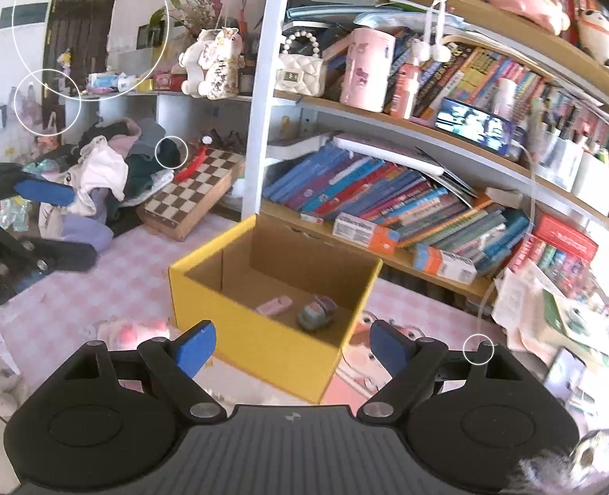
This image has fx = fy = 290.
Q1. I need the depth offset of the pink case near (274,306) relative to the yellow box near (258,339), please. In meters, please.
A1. About 0.147 meters

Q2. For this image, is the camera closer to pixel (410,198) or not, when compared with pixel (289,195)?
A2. Yep

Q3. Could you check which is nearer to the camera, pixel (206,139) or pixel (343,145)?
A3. Pixel (343,145)

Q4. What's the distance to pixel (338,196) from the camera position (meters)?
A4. About 0.689 meters

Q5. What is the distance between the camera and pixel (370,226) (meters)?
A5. About 0.655 meters

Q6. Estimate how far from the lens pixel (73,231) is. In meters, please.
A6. About 0.480 meters

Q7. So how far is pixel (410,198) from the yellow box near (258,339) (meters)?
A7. About 0.463 meters

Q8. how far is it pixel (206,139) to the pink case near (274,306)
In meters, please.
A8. About 0.464 meters

